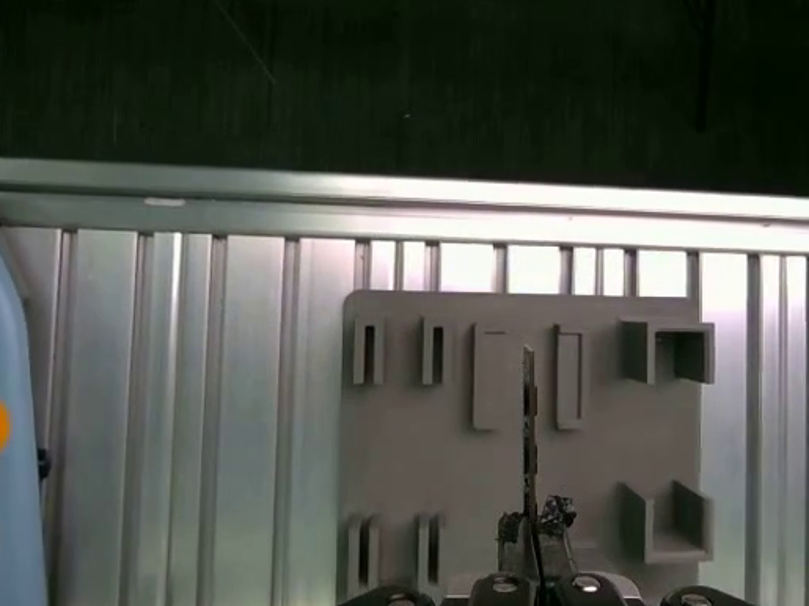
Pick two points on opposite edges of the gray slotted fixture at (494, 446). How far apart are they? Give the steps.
Real span ≈ 20.7 cm
Endpoints: (340, 444), (699, 450)
Span in pixels = sqrt((699 - 340)^2 + (450 - 444)^2) = 359 px
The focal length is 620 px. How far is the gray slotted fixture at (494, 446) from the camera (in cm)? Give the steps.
Distance from the camera = focal length * real span / span in pixels = 620 * 20.7 / 359 = 35.7 cm
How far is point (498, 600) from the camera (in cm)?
10.5
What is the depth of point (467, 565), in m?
0.348
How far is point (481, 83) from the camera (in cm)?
115.2
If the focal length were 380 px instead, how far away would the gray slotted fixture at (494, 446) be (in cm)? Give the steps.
Distance from the camera = focal length * real span / span in pixels = 380 * 20.7 / 359 = 21.9 cm
